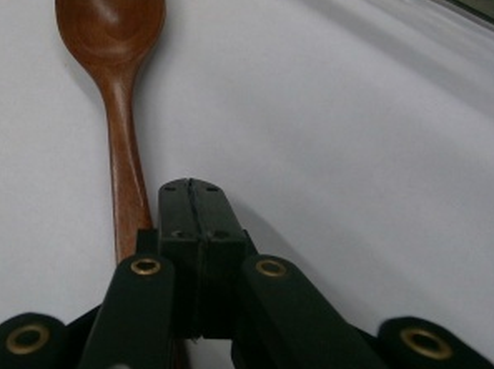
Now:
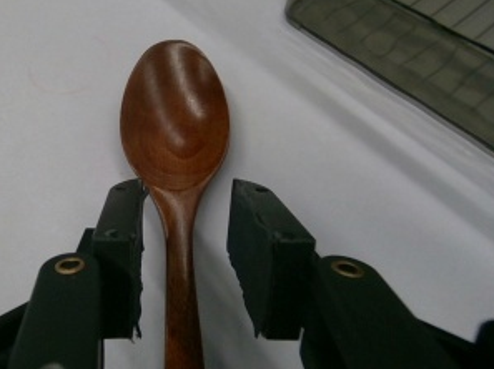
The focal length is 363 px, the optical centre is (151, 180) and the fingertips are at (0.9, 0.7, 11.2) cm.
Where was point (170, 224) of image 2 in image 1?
[111, 94]
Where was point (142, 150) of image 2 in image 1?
[80, 37]
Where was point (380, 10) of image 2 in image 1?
out of view
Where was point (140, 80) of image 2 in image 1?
out of view
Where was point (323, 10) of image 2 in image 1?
out of view
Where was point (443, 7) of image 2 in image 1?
out of view
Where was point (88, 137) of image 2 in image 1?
[29, 35]
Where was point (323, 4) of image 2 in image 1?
out of view
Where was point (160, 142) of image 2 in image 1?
[100, 29]
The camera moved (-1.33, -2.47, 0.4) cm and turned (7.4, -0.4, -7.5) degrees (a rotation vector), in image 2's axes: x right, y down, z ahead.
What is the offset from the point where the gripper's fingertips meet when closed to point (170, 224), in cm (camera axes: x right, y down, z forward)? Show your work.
In image 1: (111, 94)
Lens distortion: small
Without the rotation = (111, 94) rotated by (-7.4, 0.4, 7.5) degrees = (123, 138)
Parallax in y = 138 - 224 = -86 px
Pixels from centre = 138 - 180 = -42 px
Depth = (focal length · move down - pixels from centre · move ahead) / parallax = (363 · (-2.47) - (-42) · 0.4) / (-86) = (-896.61 - (-16.8)) / (-86) = -879.81 / (-86) = 10.2 cm
Right of the camera = (x - centre x) · depth / focal length = (170 - 151) · 10.2 / 363 = 0.5 cm
Down from the camera = (y - centre y) · depth / focal length = (224 - 180) · 10.2 / 363 = 1.2 cm
From the fingertips = (right, down, depth) - fingertips = (0.5, 1.2, 10.2) - (0.9, 0.7, 11.2) = (-0.4, 0.5, -1.0) cm
Would the fingertips close on that exact spot? yes
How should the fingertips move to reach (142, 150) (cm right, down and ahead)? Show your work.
In image 1: (80, 37)
Lens distortion: small
Without the rotation = (80, 37) rotated by (-7.4, 0.4, 7.5) degrees = (101, 81)
Parallax in y = 81 - 150 = -69 px
Pixels from centre = 81 - 180 = -99 px
Depth = (focal length · move down - pixels from centre · move ahead) / parallax = (363 · (-2.47) - (-99) · 0.4) / (-69) = (-896.61 - (-39.6)) / (-69) = -857.01 / (-69) = 12.4 cm
Right of the camera = (x - centre x) · depth / focal length = (142 - 151) · 12.4 / 363 = -0.3 cm
Down from the camera = (y - centre y) · depth / focal length = (150 - 180) · 12.4 / 363 = -1.0 cm
From the fingertips = (right, down, depth) - fingertips = (-0.3, -1.0, 12.4) - (0.9, 0.7, 11.2) = (-1.2, -1.7, 1.2) cm
Would the fingertips close on that exact spot? no
